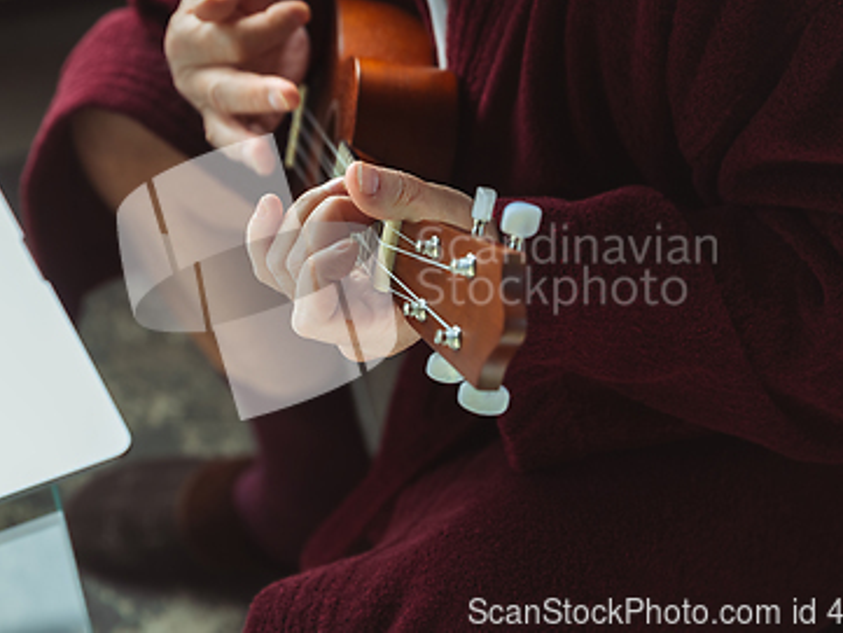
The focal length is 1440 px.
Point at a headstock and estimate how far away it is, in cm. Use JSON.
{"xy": [463, 295], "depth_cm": 69.3}
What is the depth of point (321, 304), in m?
0.780
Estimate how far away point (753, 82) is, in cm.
80.5
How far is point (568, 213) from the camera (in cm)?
81.8
